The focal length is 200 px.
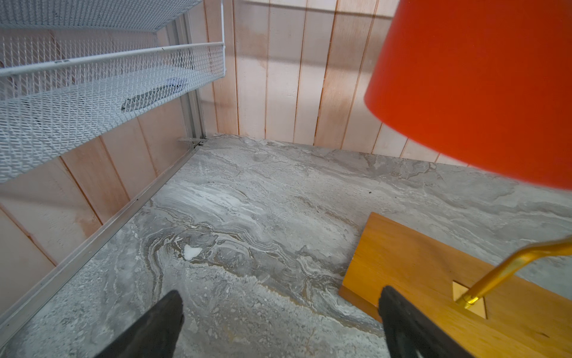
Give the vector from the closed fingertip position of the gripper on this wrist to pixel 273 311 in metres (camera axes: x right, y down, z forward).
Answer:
(-0.005, 0.062, 0.096)

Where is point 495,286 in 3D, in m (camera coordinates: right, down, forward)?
(0.183, 0.080, 0.169)

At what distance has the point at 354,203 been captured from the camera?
315mm

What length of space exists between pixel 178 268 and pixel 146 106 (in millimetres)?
158

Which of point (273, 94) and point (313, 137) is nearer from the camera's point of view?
point (273, 94)

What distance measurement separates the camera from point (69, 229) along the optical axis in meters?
0.266

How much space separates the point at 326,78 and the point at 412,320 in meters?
0.425

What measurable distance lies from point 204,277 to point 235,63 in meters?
0.392

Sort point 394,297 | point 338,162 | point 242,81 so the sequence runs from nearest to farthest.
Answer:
point 394,297 < point 338,162 < point 242,81

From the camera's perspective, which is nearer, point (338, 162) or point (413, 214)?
point (413, 214)

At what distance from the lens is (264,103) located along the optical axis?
45.5cm

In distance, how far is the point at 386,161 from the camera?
42.8 cm

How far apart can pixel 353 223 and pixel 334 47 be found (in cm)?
31.4

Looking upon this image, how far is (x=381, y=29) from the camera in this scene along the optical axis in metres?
0.359

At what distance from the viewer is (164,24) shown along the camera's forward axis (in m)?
0.311

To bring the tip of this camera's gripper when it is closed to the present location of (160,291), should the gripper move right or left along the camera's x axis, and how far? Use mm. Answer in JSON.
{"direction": "left", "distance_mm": 118}

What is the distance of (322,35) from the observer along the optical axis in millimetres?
376

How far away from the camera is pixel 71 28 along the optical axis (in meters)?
0.220

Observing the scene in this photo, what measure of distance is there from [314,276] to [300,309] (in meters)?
0.037

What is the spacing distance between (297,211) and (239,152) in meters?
0.190

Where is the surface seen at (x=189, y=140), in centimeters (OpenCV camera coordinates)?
(-20.1, -9.1, 44.5)

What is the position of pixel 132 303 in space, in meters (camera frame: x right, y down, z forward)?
(-0.140, 0.104, 0.189)

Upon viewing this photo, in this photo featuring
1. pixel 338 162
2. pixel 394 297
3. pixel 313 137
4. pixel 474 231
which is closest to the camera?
pixel 394 297

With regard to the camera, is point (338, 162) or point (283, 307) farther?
point (338, 162)

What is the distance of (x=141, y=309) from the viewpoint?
0.185m

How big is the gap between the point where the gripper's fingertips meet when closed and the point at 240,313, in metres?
0.118

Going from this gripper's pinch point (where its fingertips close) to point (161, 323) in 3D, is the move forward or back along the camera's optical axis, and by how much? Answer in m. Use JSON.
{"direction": "back", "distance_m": 0.017}
